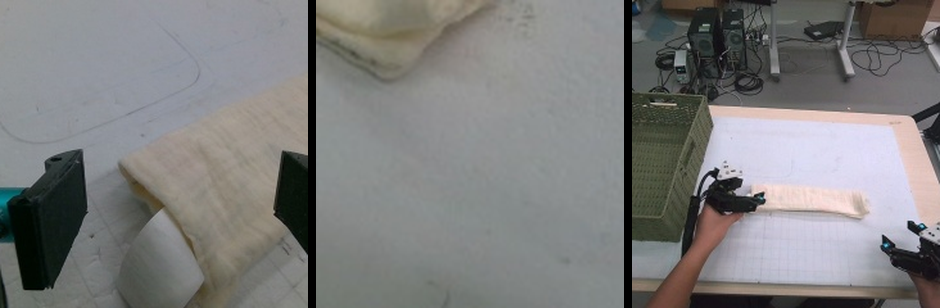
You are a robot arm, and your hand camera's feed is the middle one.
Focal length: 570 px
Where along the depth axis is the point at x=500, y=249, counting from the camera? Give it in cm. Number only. 14.9
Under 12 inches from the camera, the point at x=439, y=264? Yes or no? Yes.
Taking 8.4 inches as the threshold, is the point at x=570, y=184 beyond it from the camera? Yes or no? No.
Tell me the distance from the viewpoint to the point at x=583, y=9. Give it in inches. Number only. 8.3
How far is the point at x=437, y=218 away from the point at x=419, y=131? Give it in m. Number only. 0.030
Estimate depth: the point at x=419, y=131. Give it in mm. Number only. 171
